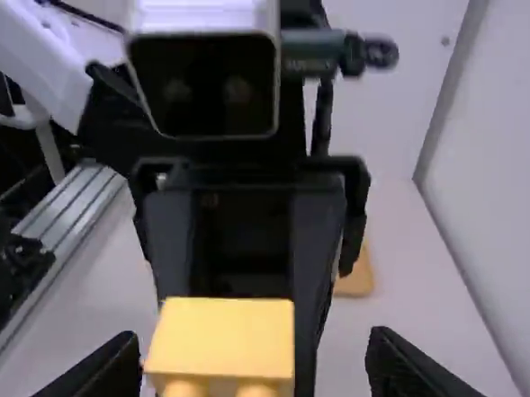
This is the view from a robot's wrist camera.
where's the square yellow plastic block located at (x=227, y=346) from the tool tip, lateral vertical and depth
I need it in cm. left by 0.6 centimeters; up by 1.4 centimeters; back by 1.3 centimeters
